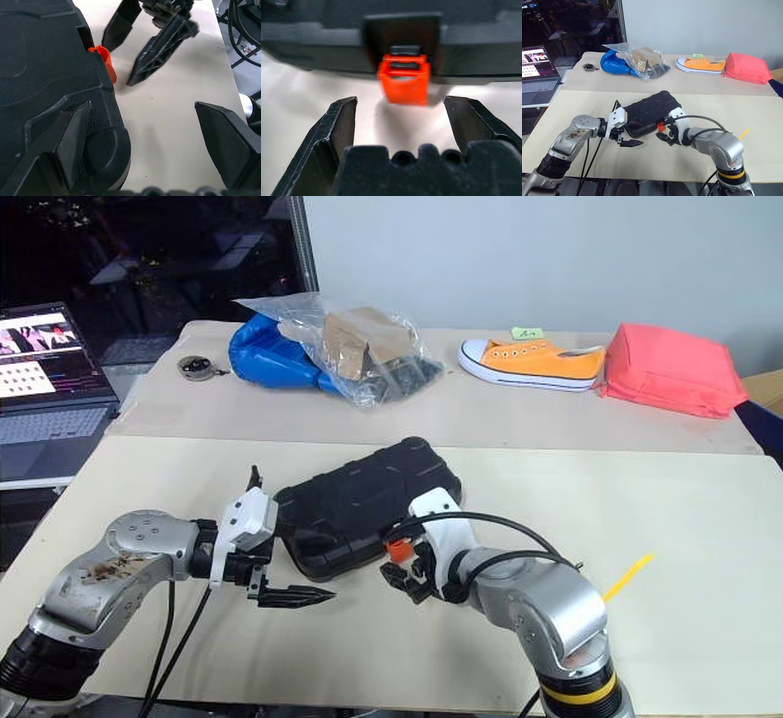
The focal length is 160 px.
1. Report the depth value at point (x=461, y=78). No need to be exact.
8 cm, roughly.
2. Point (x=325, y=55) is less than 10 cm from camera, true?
Yes.
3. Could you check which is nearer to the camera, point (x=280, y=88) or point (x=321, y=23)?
Point (x=321, y=23) is in front.
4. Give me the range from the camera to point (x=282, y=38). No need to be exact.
9 cm, roughly.
